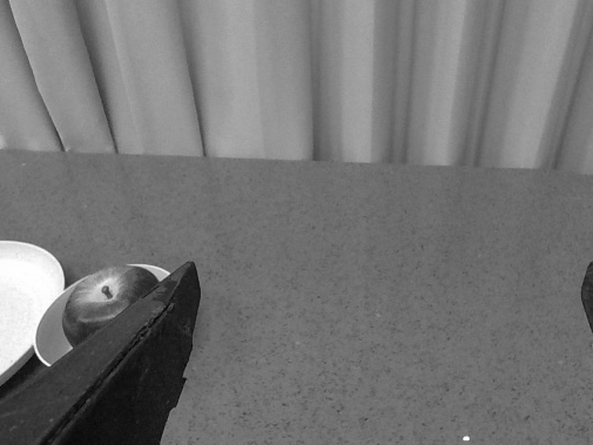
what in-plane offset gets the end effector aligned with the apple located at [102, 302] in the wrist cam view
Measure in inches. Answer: Jog 8.1 inches to the left and 8.4 inches down.
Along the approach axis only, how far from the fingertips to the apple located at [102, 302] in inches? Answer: Close to 7.8 inches.
